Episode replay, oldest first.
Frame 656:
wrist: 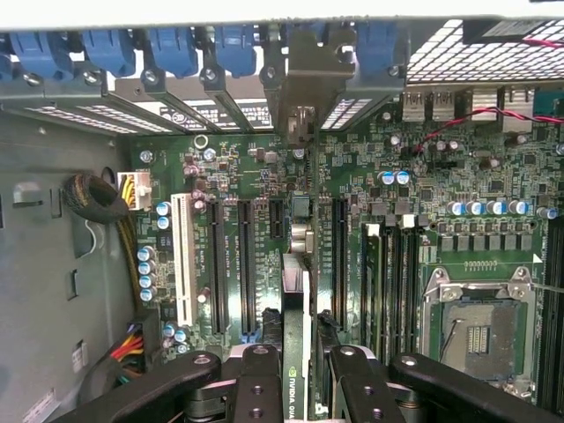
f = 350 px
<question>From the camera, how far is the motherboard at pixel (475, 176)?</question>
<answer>Approximately 9 inches</answer>
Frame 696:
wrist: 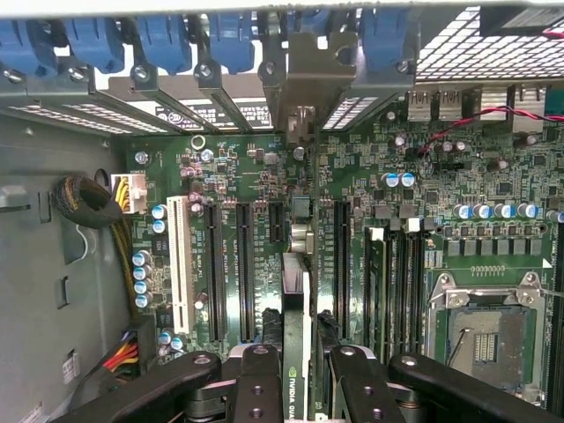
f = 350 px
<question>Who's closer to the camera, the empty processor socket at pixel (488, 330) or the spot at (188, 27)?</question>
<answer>The spot at (188, 27)</answer>
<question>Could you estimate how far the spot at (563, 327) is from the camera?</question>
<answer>Approximately 9 inches</answer>
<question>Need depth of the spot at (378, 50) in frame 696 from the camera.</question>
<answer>Approximately 4 inches</answer>
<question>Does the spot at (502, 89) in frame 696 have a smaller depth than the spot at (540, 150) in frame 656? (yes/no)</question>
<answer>Yes</answer>
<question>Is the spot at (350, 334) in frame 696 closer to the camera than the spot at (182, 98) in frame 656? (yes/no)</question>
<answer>No</answer>
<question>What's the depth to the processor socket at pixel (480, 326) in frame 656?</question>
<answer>Approximately 9 inches</answer>
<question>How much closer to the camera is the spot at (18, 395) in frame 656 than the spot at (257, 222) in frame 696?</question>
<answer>3 inches</answer>
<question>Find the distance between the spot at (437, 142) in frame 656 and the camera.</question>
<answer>Approximately 8 inches</answer>
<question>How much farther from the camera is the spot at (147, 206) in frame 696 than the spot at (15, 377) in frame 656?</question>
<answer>3 inches</answer>
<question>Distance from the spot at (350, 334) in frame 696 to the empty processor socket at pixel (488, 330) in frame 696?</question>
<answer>Approximately 4 inches</answer>
